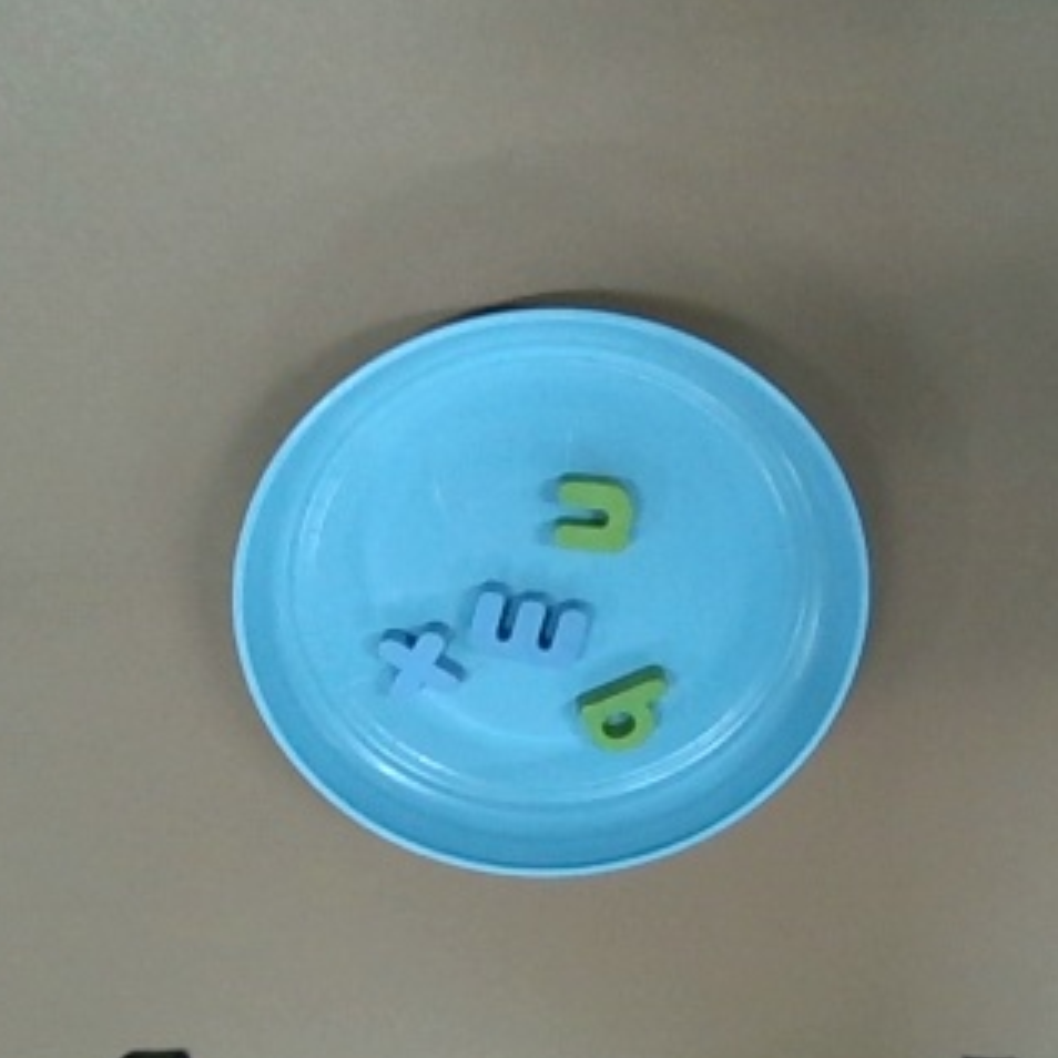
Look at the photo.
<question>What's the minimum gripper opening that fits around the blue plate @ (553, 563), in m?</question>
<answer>~0.198m</answer>
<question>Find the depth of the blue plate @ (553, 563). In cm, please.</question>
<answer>~42.5cm</answer>
